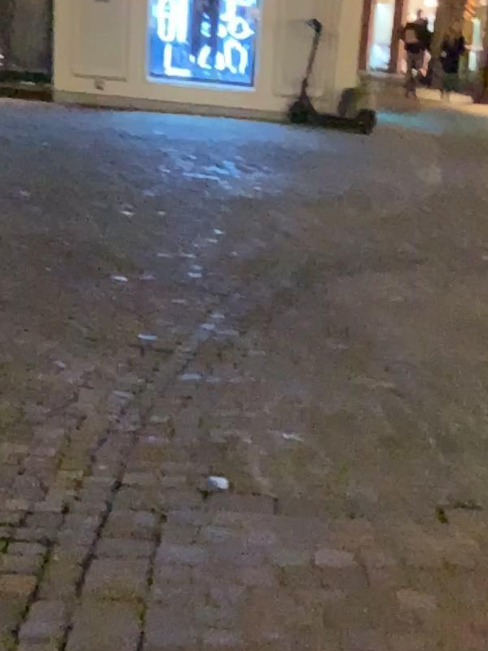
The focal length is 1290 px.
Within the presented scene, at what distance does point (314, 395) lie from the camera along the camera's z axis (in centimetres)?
464

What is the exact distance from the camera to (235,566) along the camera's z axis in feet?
10.4

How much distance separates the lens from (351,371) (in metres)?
4.97

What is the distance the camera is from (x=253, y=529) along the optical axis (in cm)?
342

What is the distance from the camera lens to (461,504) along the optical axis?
3673mm

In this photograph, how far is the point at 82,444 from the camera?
401 centimetres
